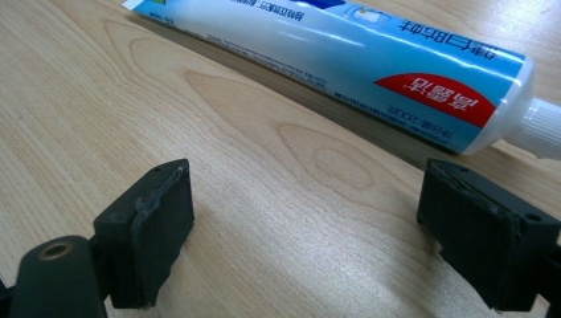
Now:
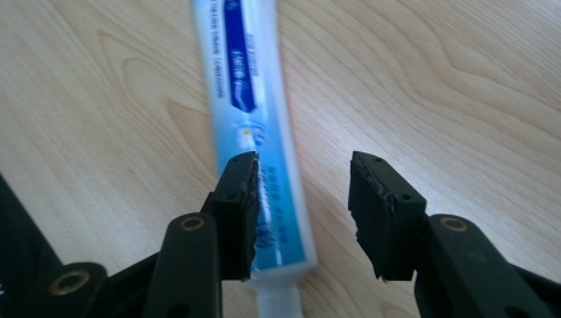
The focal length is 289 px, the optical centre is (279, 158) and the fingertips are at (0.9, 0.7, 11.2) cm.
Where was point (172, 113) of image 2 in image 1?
[190, 81]
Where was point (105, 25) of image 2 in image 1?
[110, 14]
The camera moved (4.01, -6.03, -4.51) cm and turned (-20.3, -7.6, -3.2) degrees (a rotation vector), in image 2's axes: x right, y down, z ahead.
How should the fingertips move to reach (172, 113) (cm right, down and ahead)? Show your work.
Match in image 1: (190, 81)
Lens distortion: small
With the camera's turn undone = (190, 81) rotated by (20.3, 7.6, 3.2) degrees = (227, -46)
Shift in y = -46 - 113 = -159 px
Pixels from centre = -46 - 158 = -204 px
Depth = (focal length × move down - pixels from centre × move ahead) / shift = (289 × (-6.03) - (-204) × (-4.51)) / (-159) = (-1742.67 - 920.04) / (-159) = -2662.71 / (-159) = 16.7 cm
Right of the camera = (x - centre x) × depth / focal length = (172 - 279) × 16.7 / 289 = -6.2 cm
Down from the camera = (y - centre y) × depth / focal length = (113 - 158) × 16.7 / 289 = -2.6 cm
Offset = (right, down, depth) - fingertips = (-6.2, -2.6, 16.7) - (0.9, 0.7, 11.2) = (-7.1, -3.3, 5.5) cm
Between the fingers? no
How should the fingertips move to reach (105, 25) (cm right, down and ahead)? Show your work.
Match in image 1: (110, 14)
Lens distortion: small
With the camera's turn undone = (110, 14) rotated by (20.3, 7.6, 3.2) degrees = (131, -141)
Shift in y = -141 - 25 = -166 px
Pixels from centre = -141 - 158 = -299 px
Depth = (focal length × move down - pixels from centre × move ahead) / shift = (289 × (-6.03) - (-299) × (-4.51)) / (-166) = (-1742.67 - 1348.49) / (-166) = -3091.16 / (-166) = 18.6 cm
Right of the camera ≈ -11.4 cm
Down from the camera ≈ -8.6 cm
Offset = (right, down, depth) - fingertips = (-11.4, -8.6, 18.6) - (0.9, 0.7, 11.2) = (-12.3, -9.3, 7.4) cm
Between the fingers? no
